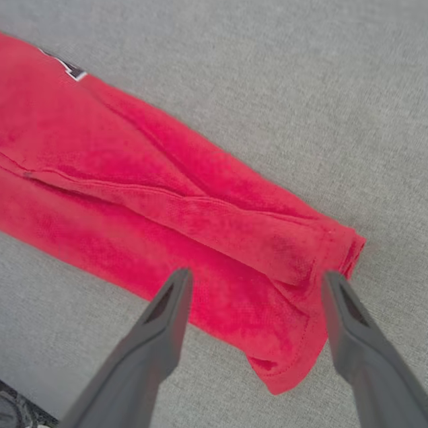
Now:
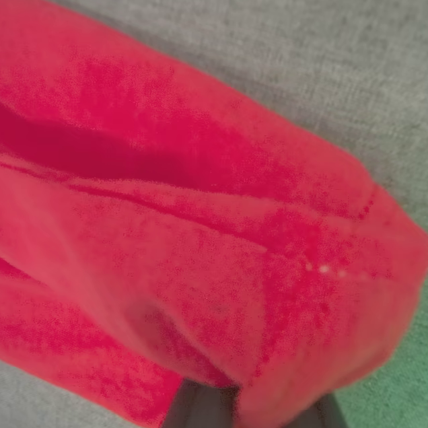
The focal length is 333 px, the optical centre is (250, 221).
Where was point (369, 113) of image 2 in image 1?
[347, 210]
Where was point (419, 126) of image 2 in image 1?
[363, 217]
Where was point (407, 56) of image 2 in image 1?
[361, 194]
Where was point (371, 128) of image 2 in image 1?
[347, 215]
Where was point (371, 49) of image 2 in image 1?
[349, 189]
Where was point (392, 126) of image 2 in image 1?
[354, 216]
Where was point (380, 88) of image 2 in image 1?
[351, 203]
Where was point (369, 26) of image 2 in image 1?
[349, 182]
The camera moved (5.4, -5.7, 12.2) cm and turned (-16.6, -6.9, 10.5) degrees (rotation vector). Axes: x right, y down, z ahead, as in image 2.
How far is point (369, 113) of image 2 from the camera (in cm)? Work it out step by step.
Match in image 1: (347, 210)
Lens distortion: small
Without the rotation = (347, 210) rotated by (16.6, 6.9, -10.5) degrees = (387, 83)
Shift in y = 83 - 113 = -30 px
Pixels from centre = 83 - 221 = -138 px
Depth = (focal length * move down - pixels from centre * move ahead) / shift = (333 * (-5.7) - (-138) * 12.2) / (-30) = (-1898.1 - (-1683.6)) / (-30) = -214.5 / (-30) = 7.2 cm
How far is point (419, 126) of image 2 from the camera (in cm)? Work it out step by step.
Match in image 1: (363, 217)
Lens distortion: small
Without the rotation = (363, 217) rotated by (16.6, 6.9, -10.5) degrees = (406, 87)
Shift in y = 87 - 126 = -39 px
Pixels from centre = 87 - 221 = -134 px
Depth = (focal length * move down - pixels from centre * move ahead) / shift = (333 * (-5.7) - (-134) * 12.2) / (-39) = (-1898.1 - (-1634.8)) / (-39) = -263.3 / (-39) = 6.8 cm
